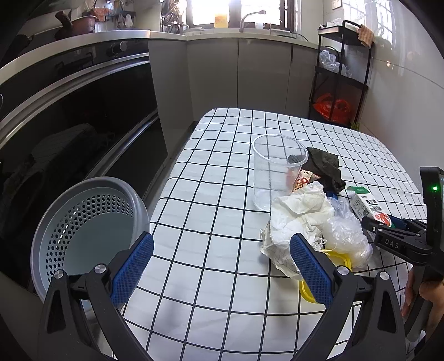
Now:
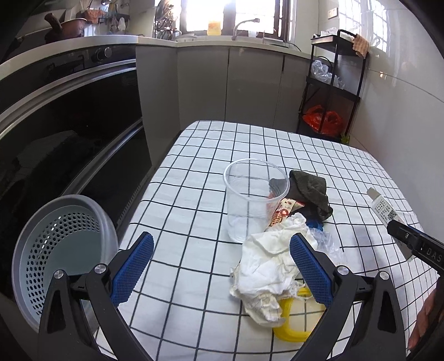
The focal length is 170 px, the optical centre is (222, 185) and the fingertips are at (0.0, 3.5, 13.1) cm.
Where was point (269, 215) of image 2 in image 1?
[290, 185]
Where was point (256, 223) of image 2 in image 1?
[278, 194]
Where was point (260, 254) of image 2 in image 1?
[287, 214]
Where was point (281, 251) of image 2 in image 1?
[304, 212]
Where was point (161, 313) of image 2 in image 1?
[194, 279]
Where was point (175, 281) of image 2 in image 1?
[207, 247]
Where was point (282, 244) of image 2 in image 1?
[305, 206]
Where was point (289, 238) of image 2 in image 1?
[310, 201]
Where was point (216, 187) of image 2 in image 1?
[239, 164]
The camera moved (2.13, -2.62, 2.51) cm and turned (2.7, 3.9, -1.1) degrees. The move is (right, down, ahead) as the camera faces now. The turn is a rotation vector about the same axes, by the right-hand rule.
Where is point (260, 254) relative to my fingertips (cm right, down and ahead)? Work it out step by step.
Same point in image 1: (287, 214)
Lens distortion: too large to triangulate
Depth ~ 15.3 cm
Right of the camera ~ 3.8 cm
Down from the camera ~ 6.6 cm
From the fingertips = (right, down, depth) - fingertips = (3.8, 6.6, 15.3) - (0.0, 3.5, 13.1) = (3.8, 3.1, 2.2) cm
If I closed now, would that point be between the fingertips? no
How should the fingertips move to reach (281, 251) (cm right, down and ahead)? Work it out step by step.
Same point in image 1: (304, 212)
Lens distortion: too large to triangulate
Depth ~ 15.6 cm
Right of the camera ~ 6.0 cm
Down from the camera ~ 6.7 cm
From the fingertips = (right, down, depth) - fingertips = (6.0, 6.7, 15.6) - (0.0, 3.5, 13.1) = (6.0, 3.2, 2.5) cm
If I closed now, would that point be between the fingertips? no
